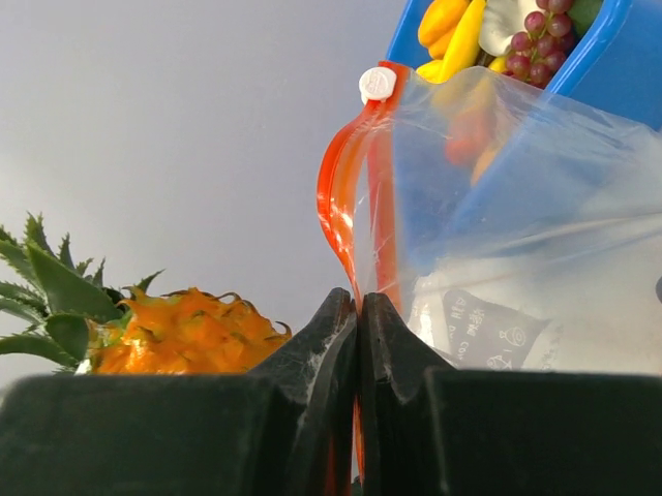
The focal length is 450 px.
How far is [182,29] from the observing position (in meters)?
0.670

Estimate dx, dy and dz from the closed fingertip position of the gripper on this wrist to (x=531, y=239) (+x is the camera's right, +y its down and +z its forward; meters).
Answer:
(0.119, -0.023, 0.128)

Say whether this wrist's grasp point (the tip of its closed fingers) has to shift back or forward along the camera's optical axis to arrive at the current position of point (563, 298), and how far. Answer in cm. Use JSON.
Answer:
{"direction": "forward", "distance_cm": 11.8}

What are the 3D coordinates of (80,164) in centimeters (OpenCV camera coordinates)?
(-36.0, -12.1, 67.0)

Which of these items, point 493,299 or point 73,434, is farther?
point 493,299

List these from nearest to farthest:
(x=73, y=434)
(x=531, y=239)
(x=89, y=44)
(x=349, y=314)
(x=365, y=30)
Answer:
(x=73, y=434) < (x=349, y=314) < (x=531, y=239) < (x=89, y=44) < (x=365, y=30)

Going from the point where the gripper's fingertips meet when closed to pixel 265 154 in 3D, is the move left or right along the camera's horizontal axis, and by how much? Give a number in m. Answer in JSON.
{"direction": "left", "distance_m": 0.112}

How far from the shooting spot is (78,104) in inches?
25.98

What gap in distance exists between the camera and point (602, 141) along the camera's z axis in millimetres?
276

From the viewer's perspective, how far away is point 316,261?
74.7 cm

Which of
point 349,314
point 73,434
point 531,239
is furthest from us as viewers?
point 531,239

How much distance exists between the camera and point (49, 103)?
2.146 feet

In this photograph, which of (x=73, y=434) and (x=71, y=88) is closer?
(x=73, y=434)

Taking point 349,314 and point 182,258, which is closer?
point 349,314

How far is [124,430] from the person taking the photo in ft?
0.108

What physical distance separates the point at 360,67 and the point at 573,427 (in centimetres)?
75.8

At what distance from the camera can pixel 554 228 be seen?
0.273m

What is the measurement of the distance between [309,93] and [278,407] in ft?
2.370

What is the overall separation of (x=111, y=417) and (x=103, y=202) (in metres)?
0.725

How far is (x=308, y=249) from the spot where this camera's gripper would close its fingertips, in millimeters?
595

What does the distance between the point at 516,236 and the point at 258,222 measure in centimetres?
50.4

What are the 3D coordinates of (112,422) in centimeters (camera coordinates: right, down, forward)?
(-1.6, 1.3, 3.3)

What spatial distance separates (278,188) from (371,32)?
297mm

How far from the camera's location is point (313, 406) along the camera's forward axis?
64 millimetres

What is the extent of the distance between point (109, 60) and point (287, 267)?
0.396m

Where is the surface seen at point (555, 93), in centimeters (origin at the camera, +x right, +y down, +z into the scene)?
(14.4, -9.9, 27.3)

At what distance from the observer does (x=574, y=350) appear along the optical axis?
26.0 centimetres
